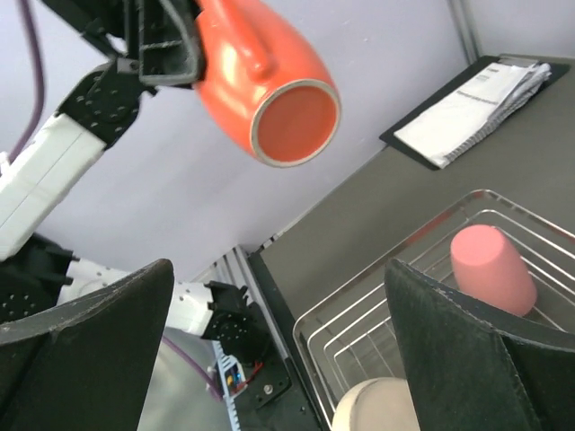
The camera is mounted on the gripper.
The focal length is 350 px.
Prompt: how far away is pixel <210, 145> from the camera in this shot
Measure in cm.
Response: Approx. 74.8 cm.

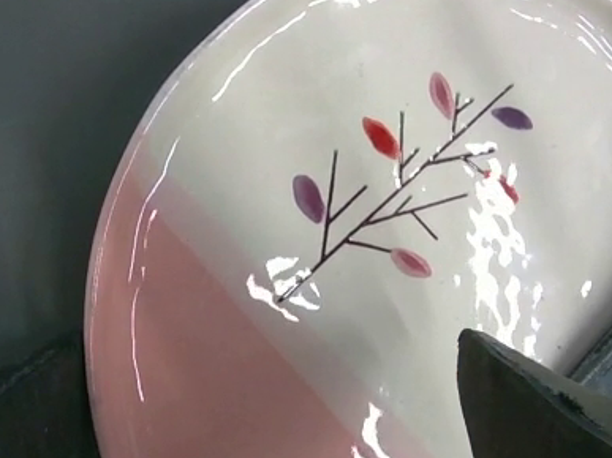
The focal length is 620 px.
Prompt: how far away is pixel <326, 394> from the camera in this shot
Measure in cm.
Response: Approx. 15.8 cm.

